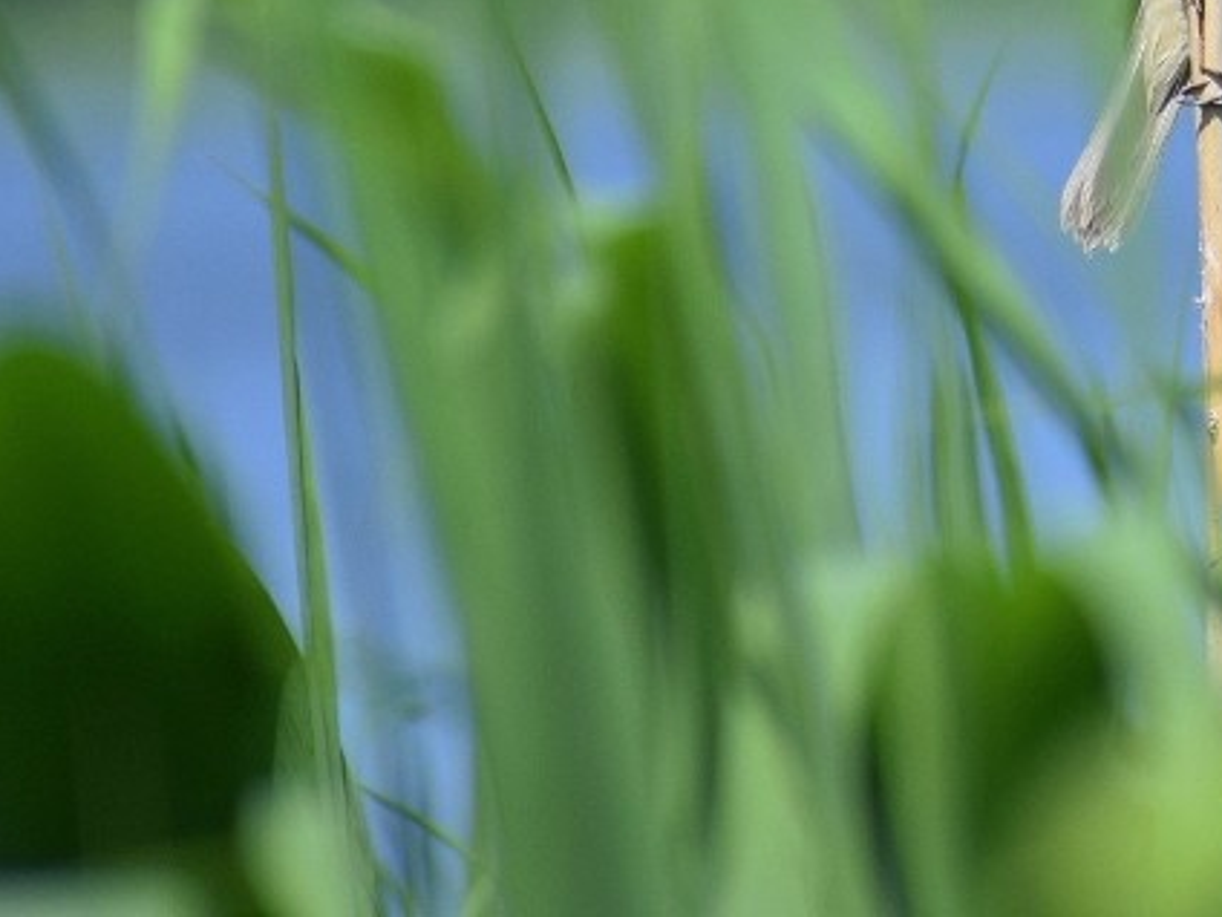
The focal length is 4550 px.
Could you figure out which of the out-of-focus leaf at <79, 635> and the dry reed stem at <1211, 157> is farther away? Use a full sentence.
From the camera's viewpoint, the farther of the out-of-focus leaf at <79, 635> and the dry reed stem at <1211, 157> is the dry reed stem.
